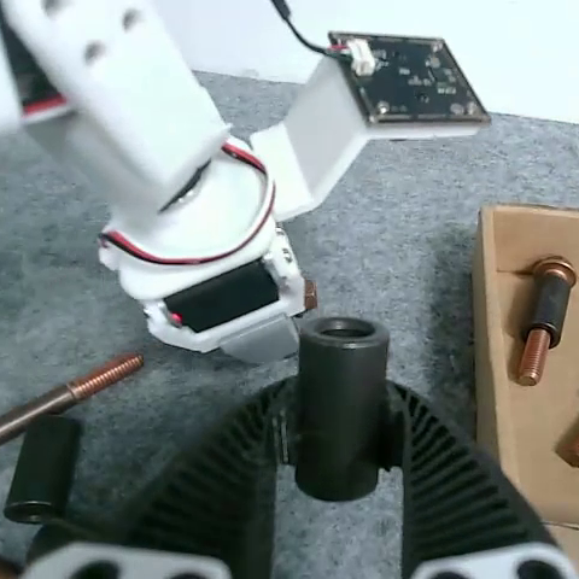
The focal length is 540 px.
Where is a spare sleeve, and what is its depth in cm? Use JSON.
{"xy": [44, 472], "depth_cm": 18.7}
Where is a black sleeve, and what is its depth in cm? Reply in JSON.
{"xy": [341, 363], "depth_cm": 10.8}
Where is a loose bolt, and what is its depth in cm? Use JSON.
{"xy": [62, 399], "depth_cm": 21.3}
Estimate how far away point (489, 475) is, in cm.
9.1
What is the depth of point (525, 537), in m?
0.08
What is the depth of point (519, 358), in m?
0.24
